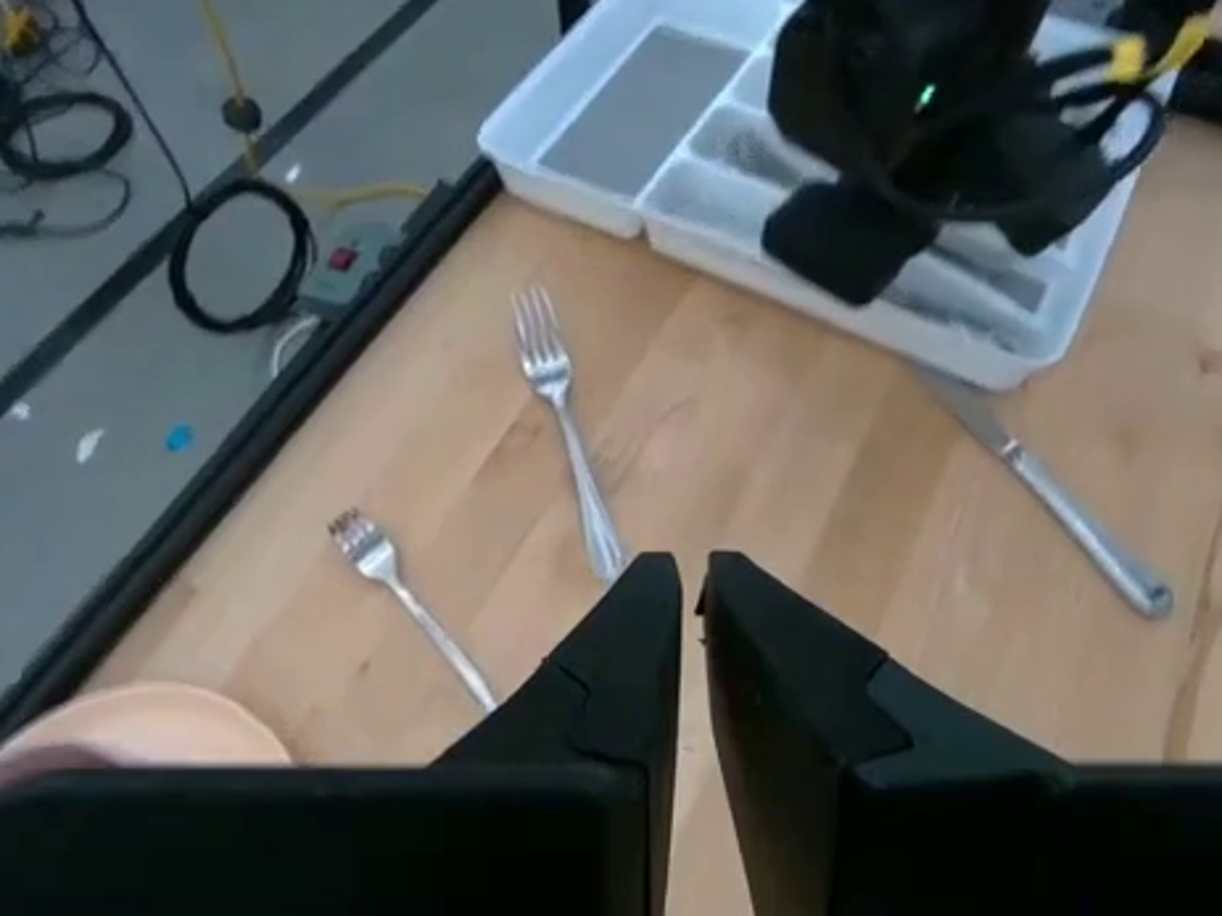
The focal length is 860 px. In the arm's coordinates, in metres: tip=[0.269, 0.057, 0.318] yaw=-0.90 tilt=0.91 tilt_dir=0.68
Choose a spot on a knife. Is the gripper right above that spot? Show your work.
Knife: pixel (1149, 595)
Spot straight below the gripper: (657, 879)
Gap right in the picture ≈ 0.257 m
Gap up in the picture ≈ 0.128 m
Picture right, in the arm's axes = (cos(yaw), sin(yaw)) = (cos(-0.90), sin(-0.90)) = (0.622, -0.783)
Picture up, in the arm's axes = (-sin(yaw), cos(yaw)) = (0.783, 0.622)
Move = gap right × picture right + gap up × picture up = 0.257 × (0.622, -0.783) + 0.128 × (0.783, 0.622) = (0.260, -0.122) m
Goal = tip + move = (0.269, 0.057) + (0.260, -0.122) = (0.529, -0.065) m
Distance to move = √(0.260² + (-0.122)²) = 0.287 m
Lined up (within 0.02 m)? 0.287 ≥ 0.02, so no
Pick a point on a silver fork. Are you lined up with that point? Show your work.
Silver fork: pixel (357, 534)
Spot straight below the gripper: (657, 879)
Gap right in the picture ≈ -0.163 m
Gap up in the picture ≈ 0.173 m
Picture right, in the arm's axes = (cos(yaw), sin(yaw)) = (cos(-0.90), sin(-0.90)) = (0.622, -0.783)
Picture up, in the arm's axes = (-sin(yaw), cos(yaw)) = (0.783, 0.622)
Move = gap right × picture right + gap up × picture up = -0.163 × (0.622, -0.783) + 0.173 × (0.783, 0.622) = (0.034, 0.235) m
Goal = tip + move = (0.269, 0.057) + (0.034, 0.235) = (0.303, 0.292) m
Distance to move = √(0.034² + 0.235²) = 0.237 m
Lined up (within 0.02 m)? 0.237 ≥ 0.02, so no
